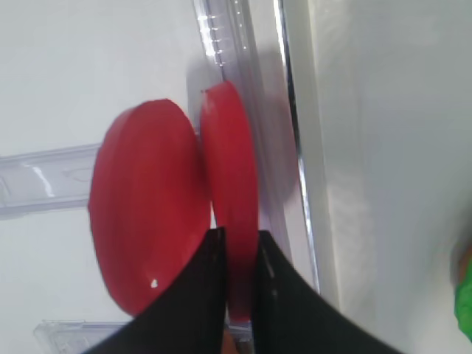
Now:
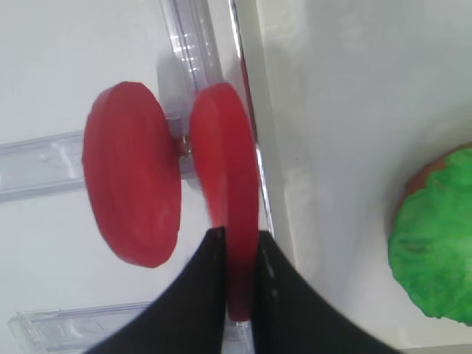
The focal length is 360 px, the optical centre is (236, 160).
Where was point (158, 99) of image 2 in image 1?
[186, 112]
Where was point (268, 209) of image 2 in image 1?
[309, 238]
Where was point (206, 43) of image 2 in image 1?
[244, 48]
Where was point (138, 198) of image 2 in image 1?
[156, 242]
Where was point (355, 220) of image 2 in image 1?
[414, 258]
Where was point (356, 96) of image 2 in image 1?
[427, 115]
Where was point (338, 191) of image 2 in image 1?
[396, 223]
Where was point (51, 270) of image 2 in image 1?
[75, 283]
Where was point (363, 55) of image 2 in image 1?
[440, 65]
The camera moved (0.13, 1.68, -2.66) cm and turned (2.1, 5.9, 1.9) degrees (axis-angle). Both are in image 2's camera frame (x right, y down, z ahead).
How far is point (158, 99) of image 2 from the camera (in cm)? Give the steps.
Match in image 1: (186, 112)
Lens distortion: small
Corrected for the turn = (186, 112) rotated by (-2.1, -5.9, -1.9) degrees = (146, 127)
Parallax in y = 127 - 99 = 28 px
Pixels from centre = 127 - 160 = -33 px
Depth = (focal length * move down - pixels from centre * move ahead) / parallax = (360 * 1.68 - (-33) * (-2.66)) / 28 = (604.8 - 87.78) / 28 = 517.02 / 28 = 18.5 cm
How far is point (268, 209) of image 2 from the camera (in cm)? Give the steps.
Match in image 1: (309, 238)
Lens distortion: small
Corrected for the turn = (309, 238) rotated by (-2.1, -5.9, -1.9) degrees = (274, 249)
Parallax in y = 249 - 209 = 40 px
Pixels from centre = 249 - 160 = 89 px
Depth = (focal length * move down - pixels from centre * move ahead) / parallax = (360 * 1.68 - 89 * (-2.66)) / 40 = (604.8 - (-236.74)) / 40 = 841.54 / 40 = 21.0 cm
